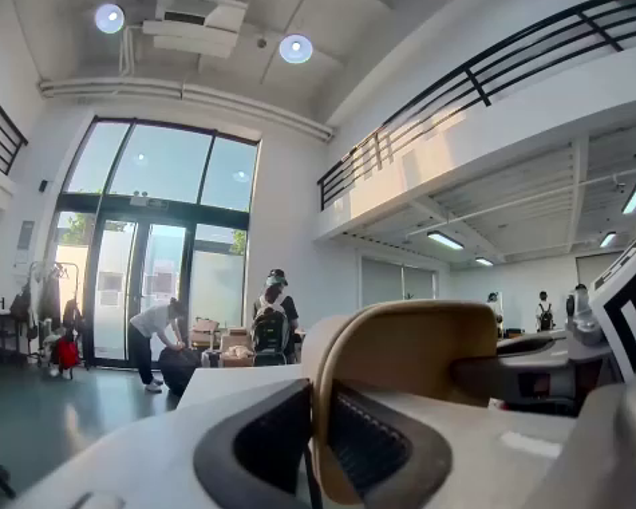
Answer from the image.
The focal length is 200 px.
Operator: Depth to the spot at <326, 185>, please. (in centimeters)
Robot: 376.1
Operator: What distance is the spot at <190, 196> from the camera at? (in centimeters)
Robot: 296.0
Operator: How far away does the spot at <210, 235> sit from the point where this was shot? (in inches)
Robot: 119.7
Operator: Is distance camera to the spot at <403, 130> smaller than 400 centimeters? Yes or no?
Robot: yes
